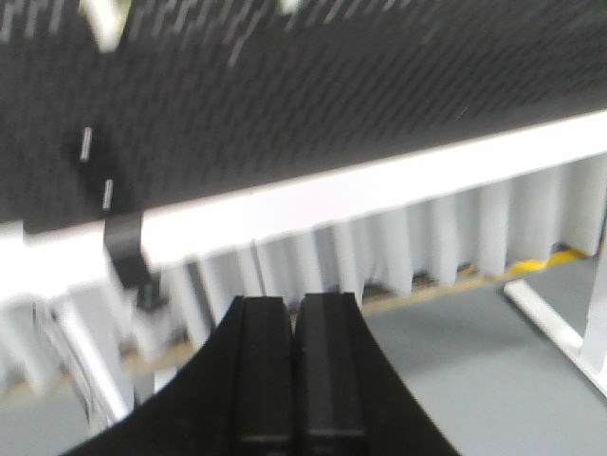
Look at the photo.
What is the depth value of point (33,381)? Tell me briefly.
The camera is 1.33 meters from point (33,381).
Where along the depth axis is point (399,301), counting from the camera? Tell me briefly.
About 1.46 meters.
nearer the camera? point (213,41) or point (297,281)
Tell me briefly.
Point (213,41) is closer to the camera.
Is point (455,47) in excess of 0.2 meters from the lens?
yes
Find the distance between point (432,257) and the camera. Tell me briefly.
Roughly 1.46 meters.
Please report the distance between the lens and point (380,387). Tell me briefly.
0.08 meters, roughly.
